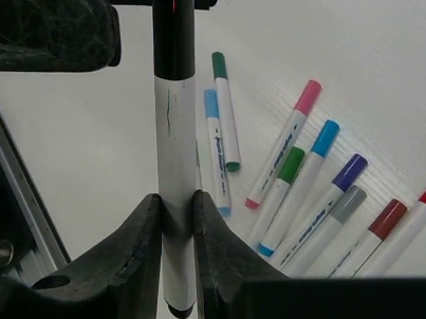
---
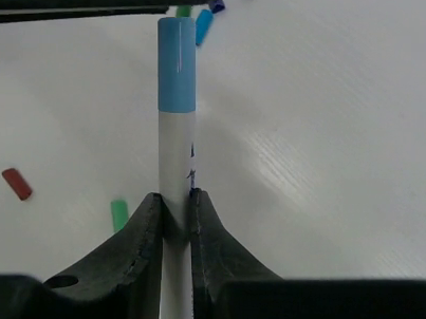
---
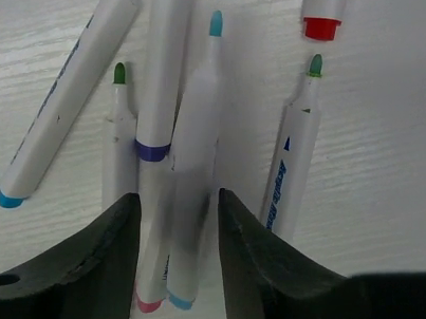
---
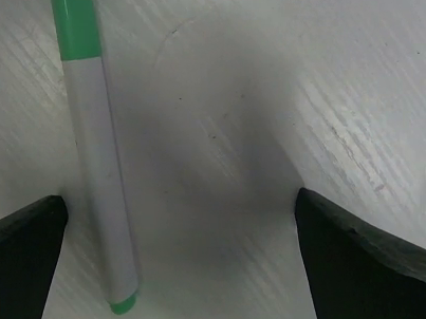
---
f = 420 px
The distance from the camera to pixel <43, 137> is 14.2 cm.
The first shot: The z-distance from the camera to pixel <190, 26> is 11.8 cm.
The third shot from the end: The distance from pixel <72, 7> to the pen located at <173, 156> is 5.7 cm.
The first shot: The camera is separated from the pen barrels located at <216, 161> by 37.5 cm.
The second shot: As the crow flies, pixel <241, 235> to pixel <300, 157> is 7.4 cm.
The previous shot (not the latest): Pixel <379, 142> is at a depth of 16.2 cm.
